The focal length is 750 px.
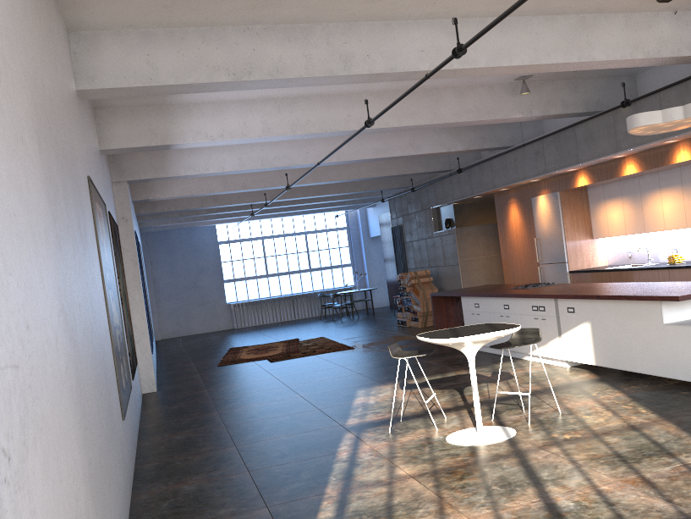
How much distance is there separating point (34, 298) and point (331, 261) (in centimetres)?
2399

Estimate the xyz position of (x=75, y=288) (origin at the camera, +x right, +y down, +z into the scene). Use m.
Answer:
(-1.49, 0.16, 4.21)

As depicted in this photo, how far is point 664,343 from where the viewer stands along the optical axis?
7366 millimetres

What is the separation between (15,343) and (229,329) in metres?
23.4

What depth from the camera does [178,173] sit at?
12.6m

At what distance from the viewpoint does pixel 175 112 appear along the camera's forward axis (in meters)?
9.75

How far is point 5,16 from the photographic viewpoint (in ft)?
10.0

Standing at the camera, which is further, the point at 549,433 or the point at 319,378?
the point at 319,378

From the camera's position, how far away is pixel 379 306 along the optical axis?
87.1ft

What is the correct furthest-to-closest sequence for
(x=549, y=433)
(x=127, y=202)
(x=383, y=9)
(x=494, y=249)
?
(x=494, y=249) > (x=127, y=202) > (x=383, y=9) > (x=549, y=433)

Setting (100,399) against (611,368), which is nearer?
(100,399)

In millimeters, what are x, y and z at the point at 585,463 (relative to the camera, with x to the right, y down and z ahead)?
(1750, 1484, 5328)

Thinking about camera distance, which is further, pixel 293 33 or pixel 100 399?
pixel 293 33

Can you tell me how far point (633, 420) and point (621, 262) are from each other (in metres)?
6.87

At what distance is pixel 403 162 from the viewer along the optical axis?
1658 centimetres

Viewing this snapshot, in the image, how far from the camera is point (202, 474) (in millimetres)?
6582

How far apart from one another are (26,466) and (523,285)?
10337 millimetres

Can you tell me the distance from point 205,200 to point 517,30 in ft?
38.7

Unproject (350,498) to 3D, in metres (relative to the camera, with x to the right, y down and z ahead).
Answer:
(0.04, 1.71, 5.31)

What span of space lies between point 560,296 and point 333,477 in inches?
170

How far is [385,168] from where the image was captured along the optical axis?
16468mm

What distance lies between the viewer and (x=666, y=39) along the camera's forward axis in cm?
819

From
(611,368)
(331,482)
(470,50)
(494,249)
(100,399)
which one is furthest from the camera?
(494,249)
